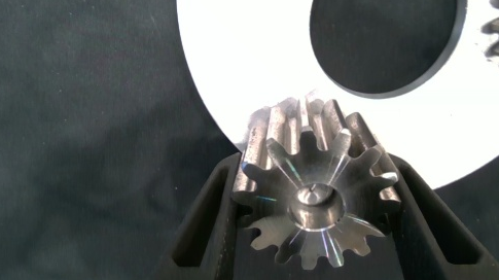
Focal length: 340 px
1. Does the white disc come before or after the image centre in a right-to-left scan?
Before.
2. Moving a pointer leftward across the image, is the gear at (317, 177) reached after the white disc?
Yes.
3. Plotting raw top-origin pixel (x, y) centers on a standard y-up chart, which point sits nearer the chart's bottom, the white disc or the gear?
The white disc.
4. Taking the top-left corner as the origin, which would have the maximum y pixel coordinate, the white disc or the gear?
The gear.
